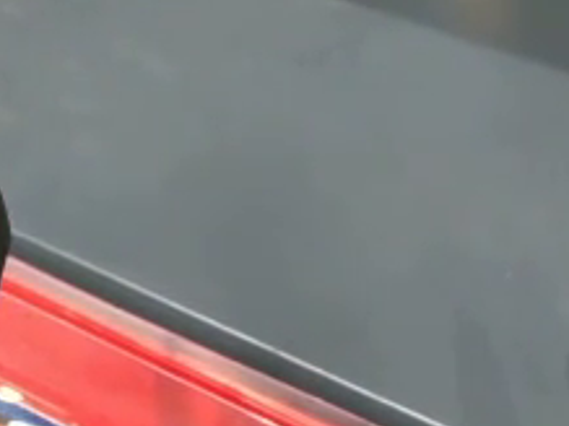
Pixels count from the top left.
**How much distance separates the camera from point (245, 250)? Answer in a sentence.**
Point (245, 250) lies at roughly 25.3cm from the camera.

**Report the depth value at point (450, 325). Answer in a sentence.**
In camera coordinates, point (450, 325) has a depth of 24.1cm.

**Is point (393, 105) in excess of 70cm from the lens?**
no

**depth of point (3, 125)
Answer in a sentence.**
The camera's distance to point (3, 125) comes out to 27.8cm.

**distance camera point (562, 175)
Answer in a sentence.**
The range from the camera to point (562, 175) is 27.9cm.

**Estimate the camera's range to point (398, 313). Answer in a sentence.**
Along the camera's viewing axis, point (398, 313) is 24.4cm out.

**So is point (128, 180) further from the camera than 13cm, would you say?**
yes

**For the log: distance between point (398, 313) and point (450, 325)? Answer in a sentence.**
The vector from point (398, 313) to point (450, 325) has a length of 1.5cm.

